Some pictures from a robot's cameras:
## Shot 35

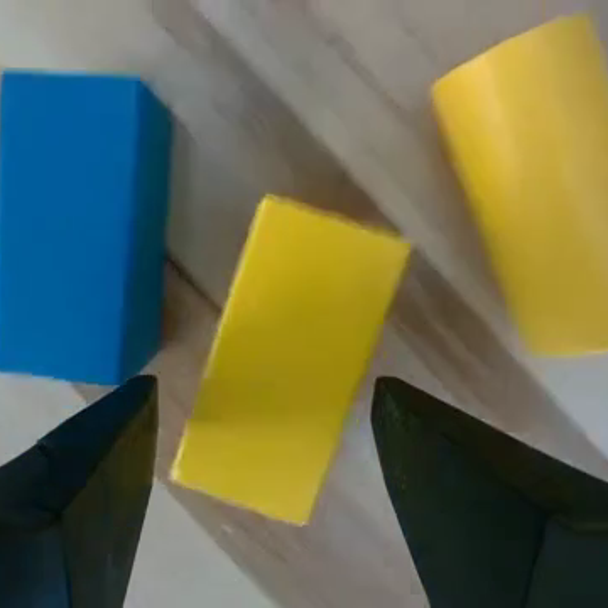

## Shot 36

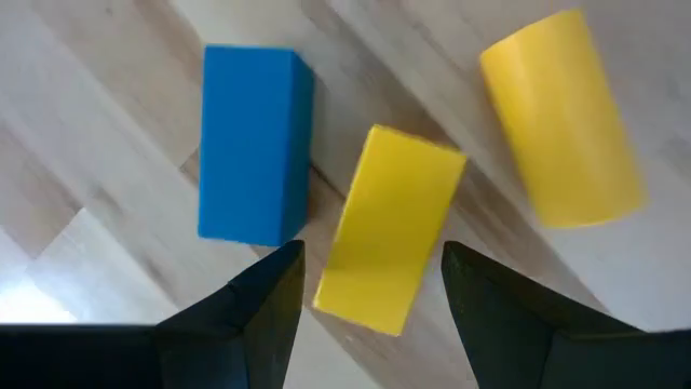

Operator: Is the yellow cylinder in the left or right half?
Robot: Right
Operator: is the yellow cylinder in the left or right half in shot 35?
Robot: Right
